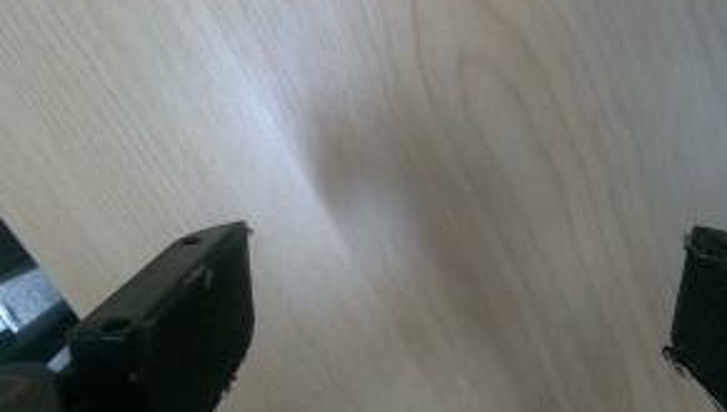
Between the spot at (x=493, y=330) and the spot at (x=700, y=96), which is at greater depth?
A. the spot at (x=700, y=96) B. the spot at (x=493, y=330)
B. the spot at (x=493, y=330)
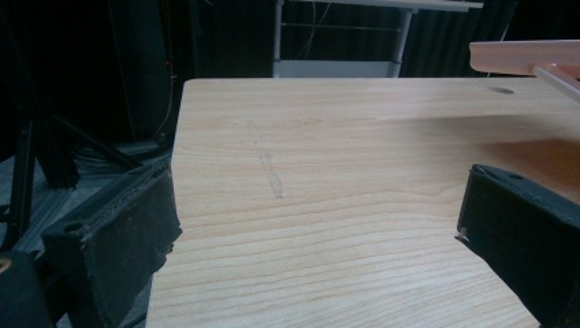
Between the spot at (x=378, y=60) and the spot at (x=437, y=85), which is at greater depth?
A. the spot at (x=378, y=60) B. the spot at (x=437, y=85)
A. the spot at (x=378, y=60)
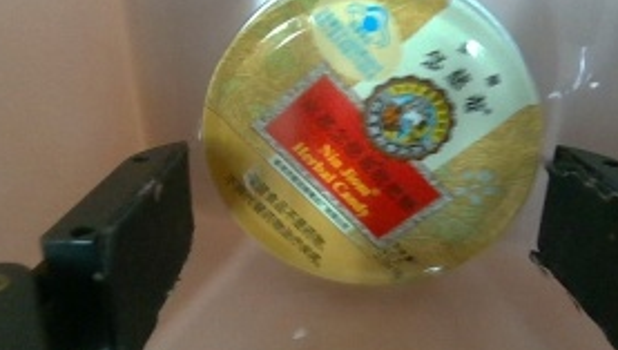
Between the spot at (x=190, y=81) and the spot at (x=516, y=10), which is at greater depth?
A. the spot at (x=516, y=10) B. the spot at (x=190, y=81)
B. the spot at (x=190, y=81)
